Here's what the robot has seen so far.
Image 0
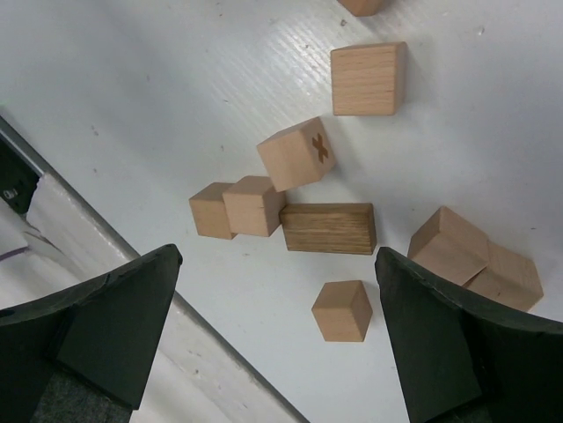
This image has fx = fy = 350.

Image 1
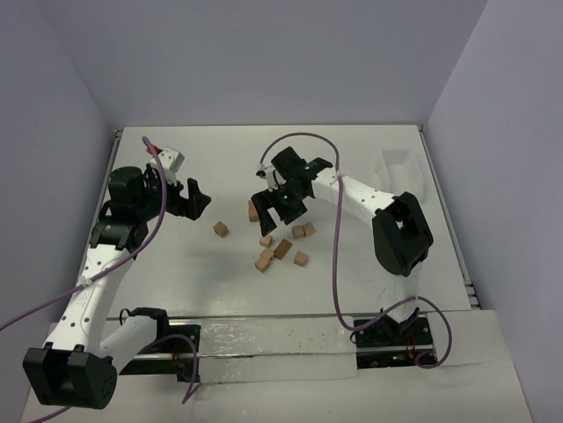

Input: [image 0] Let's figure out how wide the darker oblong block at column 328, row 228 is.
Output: 1.3 in or so.
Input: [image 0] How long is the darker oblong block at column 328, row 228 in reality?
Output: 2.4 in end to end.
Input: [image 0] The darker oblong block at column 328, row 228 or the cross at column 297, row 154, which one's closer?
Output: The cross is closer.
